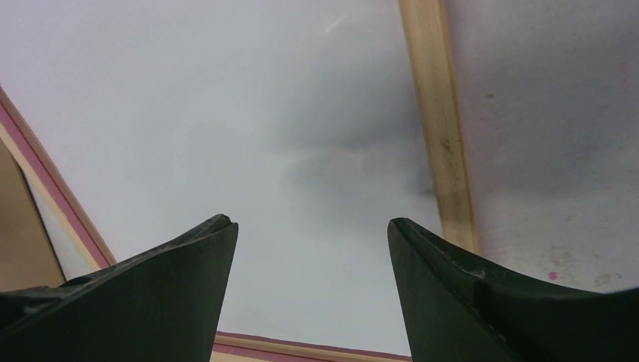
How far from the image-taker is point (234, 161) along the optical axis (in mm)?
207

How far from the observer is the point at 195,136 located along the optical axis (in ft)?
0.688

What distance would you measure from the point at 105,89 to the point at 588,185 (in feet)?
0.918

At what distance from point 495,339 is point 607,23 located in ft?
0.402

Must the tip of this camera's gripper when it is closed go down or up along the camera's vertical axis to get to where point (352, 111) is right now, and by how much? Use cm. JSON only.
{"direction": "up", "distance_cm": 5.3}

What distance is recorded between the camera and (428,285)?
99 millimetres

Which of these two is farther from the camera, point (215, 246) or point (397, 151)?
point (397, 151)

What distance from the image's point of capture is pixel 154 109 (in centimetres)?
21.2

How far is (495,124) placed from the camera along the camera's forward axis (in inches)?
5.64

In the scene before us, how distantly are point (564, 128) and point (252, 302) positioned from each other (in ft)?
0.800

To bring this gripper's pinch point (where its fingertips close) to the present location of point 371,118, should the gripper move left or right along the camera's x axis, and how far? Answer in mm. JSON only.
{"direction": "right", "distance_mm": 30}

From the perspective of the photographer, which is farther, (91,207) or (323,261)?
(91,207)

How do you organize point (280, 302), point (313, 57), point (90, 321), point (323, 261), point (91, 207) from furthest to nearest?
point (91, 207), point (280, 302), point (323, 261), point (313, 57), point (90, 321)

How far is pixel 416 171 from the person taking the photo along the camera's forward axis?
16.7 centimetres

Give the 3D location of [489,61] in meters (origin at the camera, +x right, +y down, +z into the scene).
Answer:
(0.071, -0.049, 0.133)

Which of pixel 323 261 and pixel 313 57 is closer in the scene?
pixel 313 57

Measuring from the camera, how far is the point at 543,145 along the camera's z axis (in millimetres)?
140

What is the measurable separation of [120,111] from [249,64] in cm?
11.2

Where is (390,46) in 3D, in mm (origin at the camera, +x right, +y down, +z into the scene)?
(32, -59, 144)

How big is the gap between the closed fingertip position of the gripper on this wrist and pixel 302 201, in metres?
0.054

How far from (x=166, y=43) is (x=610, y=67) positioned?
8.19 inches

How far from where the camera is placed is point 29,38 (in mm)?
222

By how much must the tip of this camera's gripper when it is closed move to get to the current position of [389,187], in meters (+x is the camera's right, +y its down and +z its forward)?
(0.042, -0.015, 0.027)

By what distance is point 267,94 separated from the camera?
17.7cm

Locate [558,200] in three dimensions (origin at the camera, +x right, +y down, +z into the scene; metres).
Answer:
(0.111, 0.009, 0.148)

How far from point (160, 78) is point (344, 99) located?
0.117 m

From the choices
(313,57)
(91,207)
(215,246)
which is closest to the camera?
(215,246)
